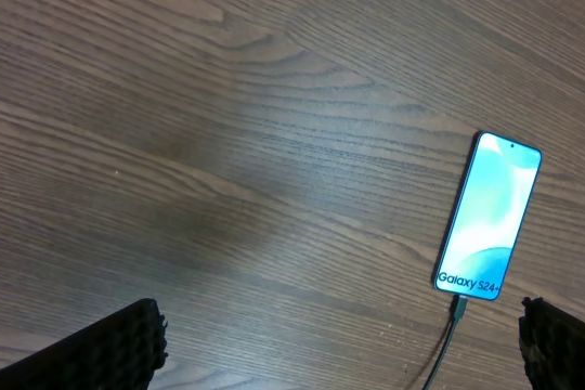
> the phone at pixel (503, 167) less than 50 cm from the end effector fingertips
Yes
